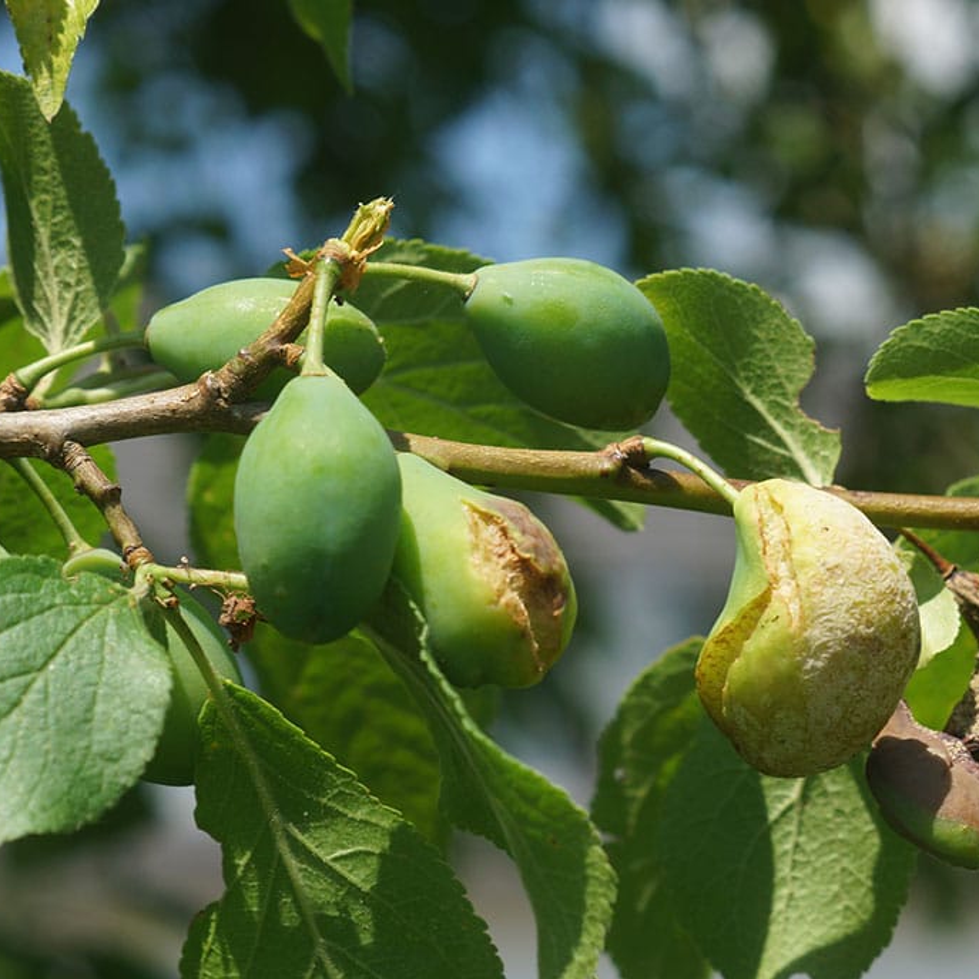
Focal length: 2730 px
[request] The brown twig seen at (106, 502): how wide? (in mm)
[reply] 3 mm
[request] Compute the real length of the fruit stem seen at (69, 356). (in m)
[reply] 0.016 m
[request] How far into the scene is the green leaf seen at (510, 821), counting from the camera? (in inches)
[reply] 12.4 in
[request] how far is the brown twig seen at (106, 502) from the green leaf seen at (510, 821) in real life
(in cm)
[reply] 5.8 cm
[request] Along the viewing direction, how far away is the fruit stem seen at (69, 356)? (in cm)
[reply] 34.4 cm
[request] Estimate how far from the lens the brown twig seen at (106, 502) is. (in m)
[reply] 0.306 m
